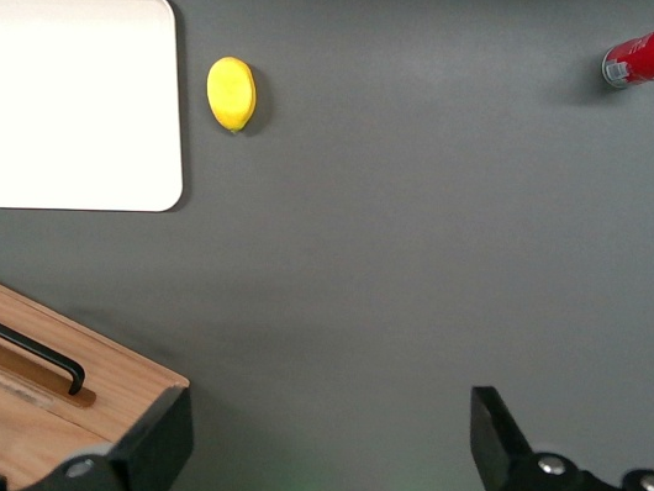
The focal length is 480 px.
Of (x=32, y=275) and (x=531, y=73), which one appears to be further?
(x=32, y=275)

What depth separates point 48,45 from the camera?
23.66 inches

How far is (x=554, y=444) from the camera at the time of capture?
67.3cm

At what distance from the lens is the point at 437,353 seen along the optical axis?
655mm

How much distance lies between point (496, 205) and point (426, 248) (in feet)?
0.351

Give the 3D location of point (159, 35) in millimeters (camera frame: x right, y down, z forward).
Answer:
(-205, -259, 588)

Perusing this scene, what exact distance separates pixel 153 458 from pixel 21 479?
41.9 centimetres

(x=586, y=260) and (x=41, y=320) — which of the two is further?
(x=41, y=320)

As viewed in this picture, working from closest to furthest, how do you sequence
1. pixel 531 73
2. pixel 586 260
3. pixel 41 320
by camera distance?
1. pixel 531 73
2. pixel 586 260
3. pixel 41 320

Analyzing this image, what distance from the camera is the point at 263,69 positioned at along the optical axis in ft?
1.933

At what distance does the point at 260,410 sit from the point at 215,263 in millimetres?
223

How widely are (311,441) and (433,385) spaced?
19.5 cm

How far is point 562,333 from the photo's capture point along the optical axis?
0.636 meters

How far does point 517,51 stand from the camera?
1.843ft

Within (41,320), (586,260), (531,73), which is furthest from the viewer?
(41,320)

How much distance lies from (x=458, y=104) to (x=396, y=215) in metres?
0.160

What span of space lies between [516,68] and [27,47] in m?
0.608

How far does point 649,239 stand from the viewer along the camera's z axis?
59.9cm

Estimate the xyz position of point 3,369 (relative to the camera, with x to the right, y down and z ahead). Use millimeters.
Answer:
(-354, 136, 543)

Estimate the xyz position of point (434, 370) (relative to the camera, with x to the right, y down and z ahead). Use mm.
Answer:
(151, 175, 661)

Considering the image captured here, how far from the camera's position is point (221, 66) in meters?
0.558

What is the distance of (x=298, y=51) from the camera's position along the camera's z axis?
0.581m
